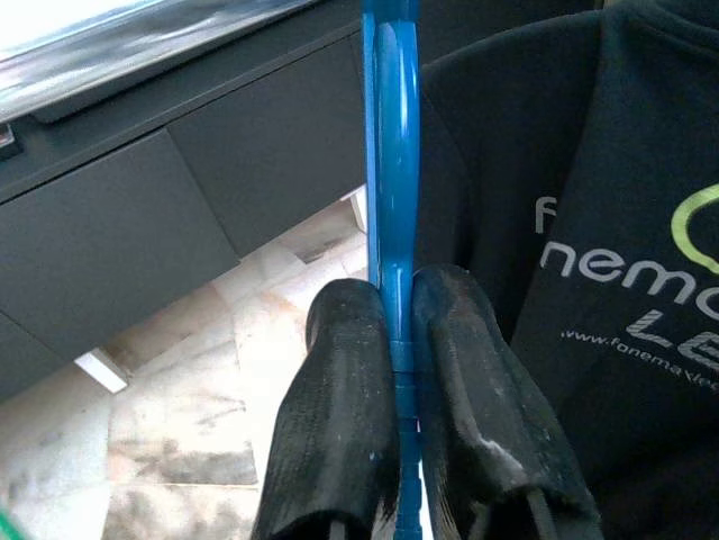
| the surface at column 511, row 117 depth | 27.8 centimeters |
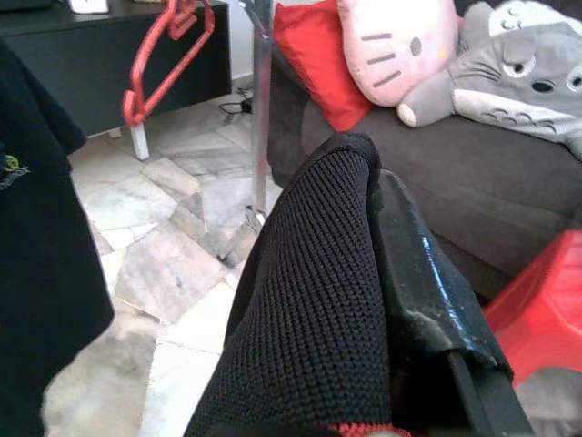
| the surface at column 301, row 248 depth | 6.2 centimeters |
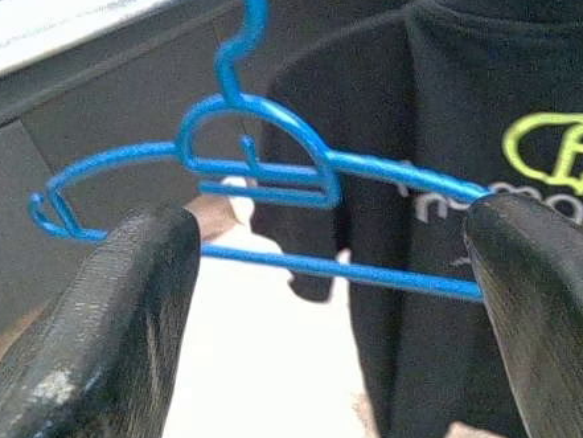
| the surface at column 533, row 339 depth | 7.8 centimeters |
